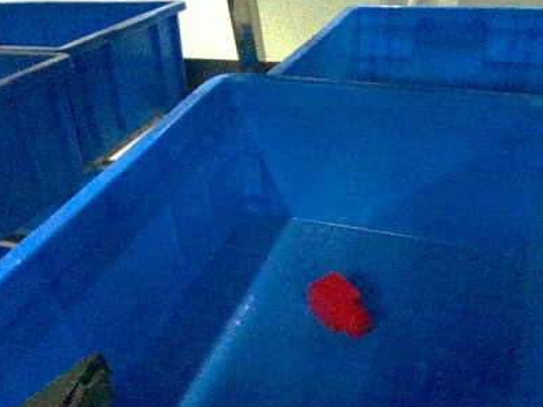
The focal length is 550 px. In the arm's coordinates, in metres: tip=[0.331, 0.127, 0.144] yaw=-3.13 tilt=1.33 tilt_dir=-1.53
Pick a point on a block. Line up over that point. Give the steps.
Block: pixel (337, 304)
Going straight down, the gripper lands: below the picture
Offset right in the picture ≈ -0.011 m
Offset up in the picture ≈ 0.248 m
Picture right, in the arm's axes = (cos(yaw), sin(yaw)) = (cos(-3.13), sin(-3.13)) = (-1.000, -0.012)
Picture up, in the arm's axes = (-sin(yaw), cos(yaw)) = (0.012, -1.000)
Move = offset right × picture right + offset up × picture up = -0.011 × (-1.000, -0.012) + 0.248 × (0.012, -1.000) = (0.014, -0.248) m
New position = tip + move = (0.331, 0.127) + (0.014, -0.248) = (0.345, -0.121) m
Length of the move = √(0.014² + (-0.248)²) = 0.248 m
Lined up before moving (within 0.02 m)? 0.248 ≥ 0.02, so no
